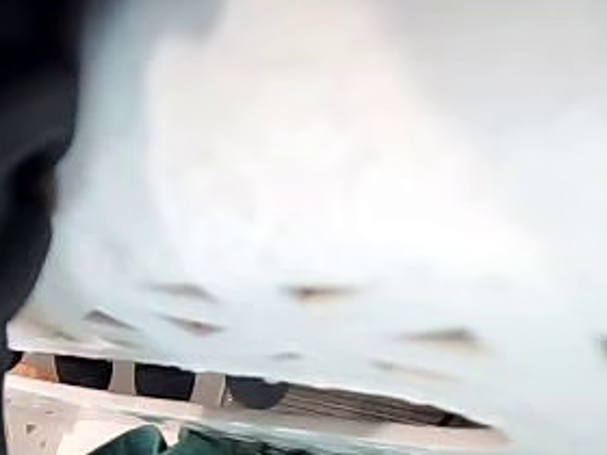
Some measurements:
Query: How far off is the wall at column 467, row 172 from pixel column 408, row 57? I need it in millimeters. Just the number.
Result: 8
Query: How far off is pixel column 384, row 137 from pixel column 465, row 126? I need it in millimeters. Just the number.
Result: 5
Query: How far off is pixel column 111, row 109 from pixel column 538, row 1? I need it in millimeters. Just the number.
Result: 31
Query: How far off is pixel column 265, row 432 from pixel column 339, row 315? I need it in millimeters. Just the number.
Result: 94
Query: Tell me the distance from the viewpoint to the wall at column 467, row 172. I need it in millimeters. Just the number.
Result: 48
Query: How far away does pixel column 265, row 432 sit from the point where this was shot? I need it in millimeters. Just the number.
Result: 149
